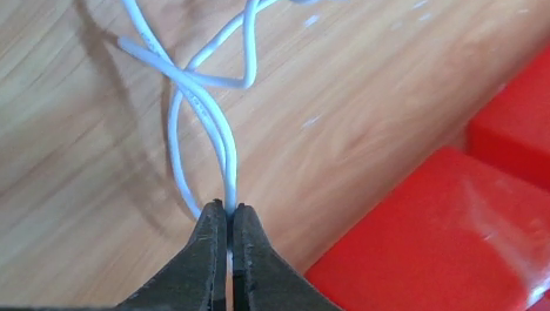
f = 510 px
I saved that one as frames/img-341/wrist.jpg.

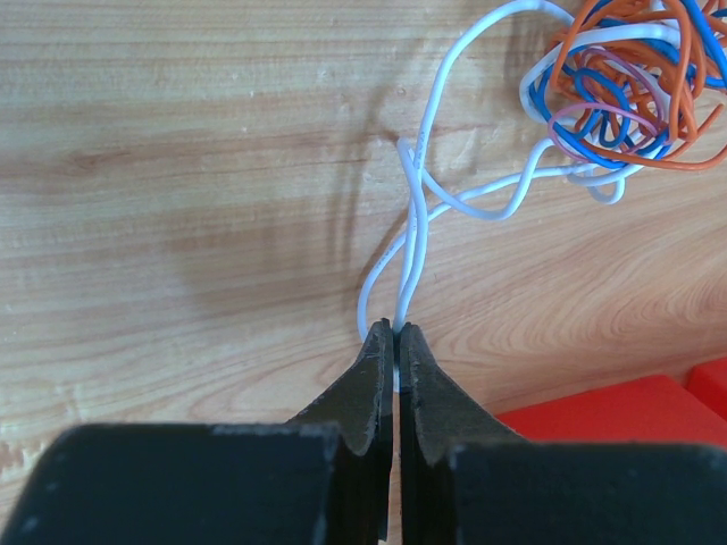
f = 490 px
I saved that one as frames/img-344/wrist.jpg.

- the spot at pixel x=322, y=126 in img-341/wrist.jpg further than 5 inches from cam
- Yes
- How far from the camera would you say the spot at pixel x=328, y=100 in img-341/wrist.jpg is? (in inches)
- Estimated at 7.8 inches.
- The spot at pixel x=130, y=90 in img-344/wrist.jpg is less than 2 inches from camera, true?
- No
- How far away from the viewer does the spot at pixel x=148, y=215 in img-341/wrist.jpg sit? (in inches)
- About 6.5 inches from the camera.
